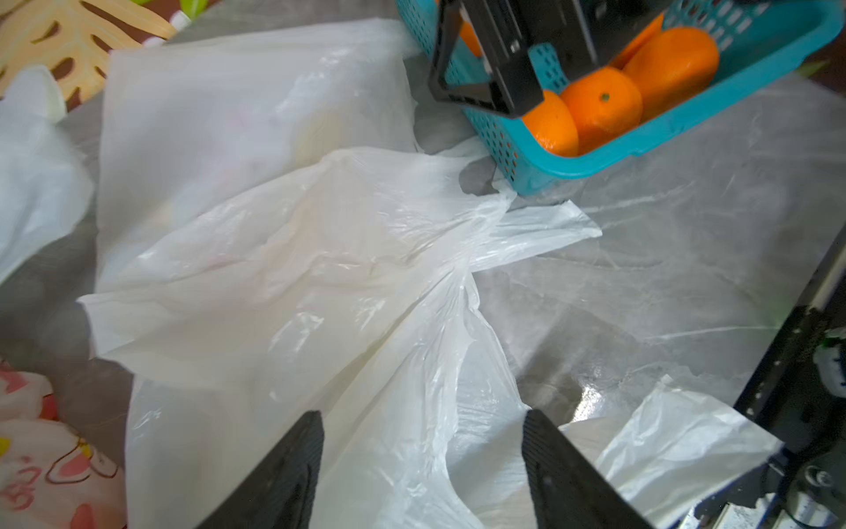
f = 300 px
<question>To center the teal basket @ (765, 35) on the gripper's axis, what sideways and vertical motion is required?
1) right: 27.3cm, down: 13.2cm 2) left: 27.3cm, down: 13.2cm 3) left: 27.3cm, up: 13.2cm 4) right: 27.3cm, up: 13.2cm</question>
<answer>4</answer>
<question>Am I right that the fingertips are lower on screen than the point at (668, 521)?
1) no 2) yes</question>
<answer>1</answer>
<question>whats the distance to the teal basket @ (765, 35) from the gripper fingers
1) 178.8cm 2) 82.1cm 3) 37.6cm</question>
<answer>3</answer>
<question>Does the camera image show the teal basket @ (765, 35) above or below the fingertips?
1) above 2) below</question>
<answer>1</answer>
